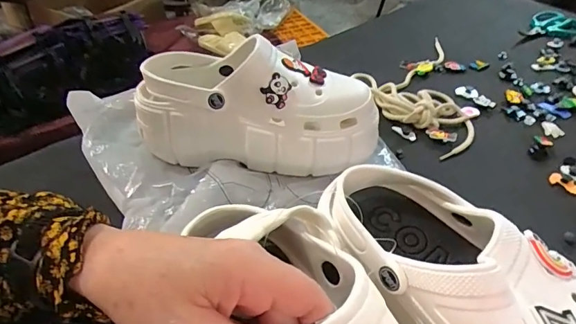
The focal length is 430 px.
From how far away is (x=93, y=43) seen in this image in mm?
1366

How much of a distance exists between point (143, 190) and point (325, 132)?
0.590 ft

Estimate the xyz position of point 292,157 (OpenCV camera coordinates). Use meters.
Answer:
(0.005, -0.005, 0.434)

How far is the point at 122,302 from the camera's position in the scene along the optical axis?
0.191m

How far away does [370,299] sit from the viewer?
8.77 inches

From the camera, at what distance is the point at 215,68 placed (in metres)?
0.468

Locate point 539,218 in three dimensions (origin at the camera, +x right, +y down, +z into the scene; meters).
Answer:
(0.241, 0.054, 0.409)

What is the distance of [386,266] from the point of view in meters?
0.261

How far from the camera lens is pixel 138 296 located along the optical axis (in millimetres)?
188

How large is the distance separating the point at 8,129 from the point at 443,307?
50.29 inches

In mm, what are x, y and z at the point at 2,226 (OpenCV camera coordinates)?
(-173, 39, 259)

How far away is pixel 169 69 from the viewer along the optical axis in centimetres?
47.8

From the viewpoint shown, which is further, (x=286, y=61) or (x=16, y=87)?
(x=16, y=87)

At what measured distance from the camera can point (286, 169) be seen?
1.463 feet

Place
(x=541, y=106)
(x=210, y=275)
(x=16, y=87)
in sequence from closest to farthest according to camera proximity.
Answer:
(x=210, y=275), (x=541, y=106), (x=16, y=87)

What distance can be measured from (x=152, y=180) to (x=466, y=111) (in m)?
0.389

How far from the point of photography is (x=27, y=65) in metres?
1.217

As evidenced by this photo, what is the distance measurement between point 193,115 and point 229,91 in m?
0.044

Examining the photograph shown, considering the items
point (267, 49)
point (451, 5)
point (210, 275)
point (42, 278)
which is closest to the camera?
point (210, 275)

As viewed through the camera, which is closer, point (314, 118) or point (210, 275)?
point (210, 275)

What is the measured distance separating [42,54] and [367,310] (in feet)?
4.388

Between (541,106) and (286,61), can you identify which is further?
(541,106)

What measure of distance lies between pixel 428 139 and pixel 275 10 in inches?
55.50
